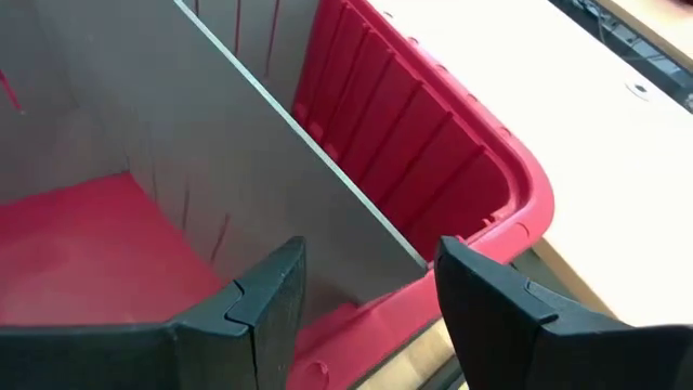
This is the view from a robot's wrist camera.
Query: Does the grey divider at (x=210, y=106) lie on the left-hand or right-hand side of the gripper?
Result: left
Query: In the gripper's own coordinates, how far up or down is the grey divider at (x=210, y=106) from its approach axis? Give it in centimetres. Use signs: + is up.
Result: 3.7
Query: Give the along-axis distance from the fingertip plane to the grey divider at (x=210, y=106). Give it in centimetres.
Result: 6.1
